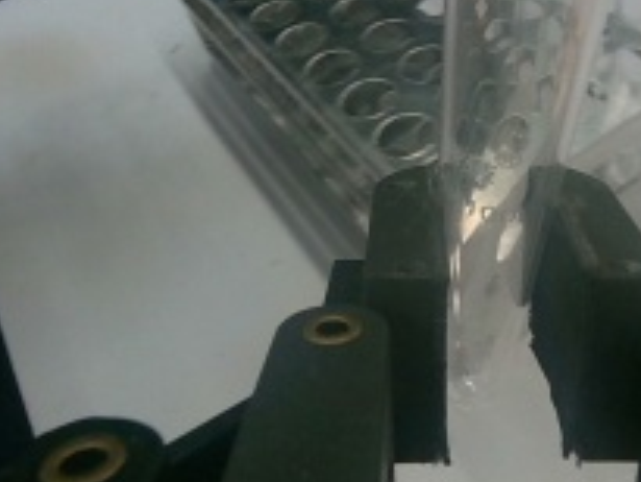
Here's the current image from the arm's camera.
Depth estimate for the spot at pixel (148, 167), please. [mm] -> 344
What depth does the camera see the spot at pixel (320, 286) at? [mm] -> 270
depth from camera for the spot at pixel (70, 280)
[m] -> 0.311
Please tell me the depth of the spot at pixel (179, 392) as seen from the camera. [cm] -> 25.8
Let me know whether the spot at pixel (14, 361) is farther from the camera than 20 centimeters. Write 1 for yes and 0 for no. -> 1
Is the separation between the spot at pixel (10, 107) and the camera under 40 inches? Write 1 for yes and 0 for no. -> 1
